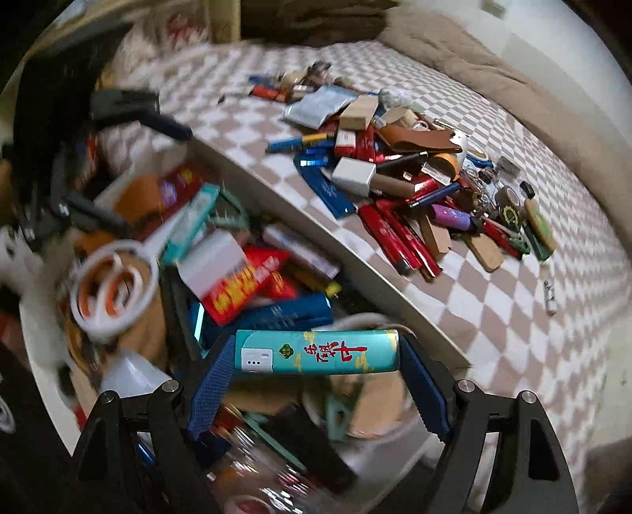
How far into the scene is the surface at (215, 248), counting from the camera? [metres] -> 0.154 metres.
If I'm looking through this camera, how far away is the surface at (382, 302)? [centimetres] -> 15.9 centimetres.
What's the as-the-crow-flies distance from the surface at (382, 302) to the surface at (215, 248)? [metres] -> 0.119 metres.
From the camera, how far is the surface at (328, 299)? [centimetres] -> 16.2 centimetres.
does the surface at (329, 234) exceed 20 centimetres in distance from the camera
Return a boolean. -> False
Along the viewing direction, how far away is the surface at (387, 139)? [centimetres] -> 25.3 centimetres.
